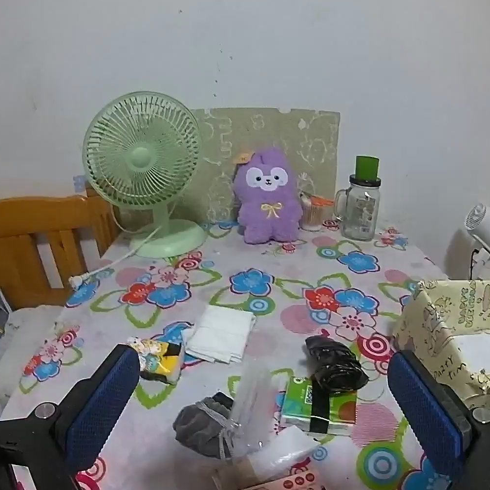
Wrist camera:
Is it the purple plush or the green fan that's closer to the camera?

the green fan

Measure the width of the purple plush from the image. I need it in metres.

around 0.130 metres

0.2 metres wide hole, the white cloth at <220, 333> pass or not

yes

